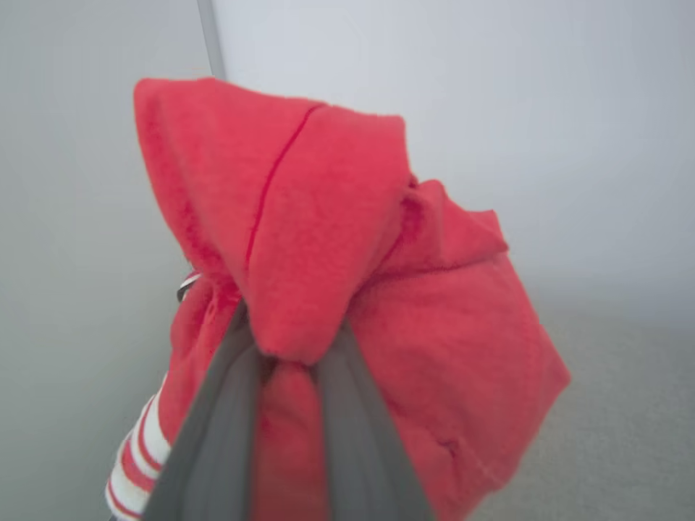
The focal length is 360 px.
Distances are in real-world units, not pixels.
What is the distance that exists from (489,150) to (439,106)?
0.282ft

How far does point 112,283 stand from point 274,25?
0.40m

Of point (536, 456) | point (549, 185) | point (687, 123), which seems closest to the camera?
point (536, 456)

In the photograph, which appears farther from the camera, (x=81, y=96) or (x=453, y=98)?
(x=453, y=98)

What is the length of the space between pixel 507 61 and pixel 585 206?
8.29 inches

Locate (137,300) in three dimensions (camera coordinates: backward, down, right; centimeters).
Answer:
(-44.0, 5.4, -27.7)

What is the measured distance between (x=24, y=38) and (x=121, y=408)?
449 millimetres

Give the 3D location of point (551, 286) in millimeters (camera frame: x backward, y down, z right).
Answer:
(-565, 38, 304)

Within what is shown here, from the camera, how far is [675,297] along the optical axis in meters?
0.51

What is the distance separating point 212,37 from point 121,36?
0.522 ft

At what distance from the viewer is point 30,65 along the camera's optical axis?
277 millimetres

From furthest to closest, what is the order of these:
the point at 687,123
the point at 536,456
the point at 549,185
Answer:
the point at 549,185 → the point at 687,123 → the point at 536,456

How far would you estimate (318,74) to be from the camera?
489 millimetres

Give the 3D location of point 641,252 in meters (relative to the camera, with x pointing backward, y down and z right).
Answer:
(-0.491, -0.011, 0.380)

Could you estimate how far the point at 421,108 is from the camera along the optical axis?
47.4 centimetres

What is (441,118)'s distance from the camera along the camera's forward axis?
474mm

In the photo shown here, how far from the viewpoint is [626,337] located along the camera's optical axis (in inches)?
15.05

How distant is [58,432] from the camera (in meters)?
0.38

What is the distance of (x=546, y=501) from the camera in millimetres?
257

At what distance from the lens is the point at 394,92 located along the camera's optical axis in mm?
472

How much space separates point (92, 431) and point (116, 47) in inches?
18.29

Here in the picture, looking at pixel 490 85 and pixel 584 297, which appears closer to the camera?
pixel 490 85
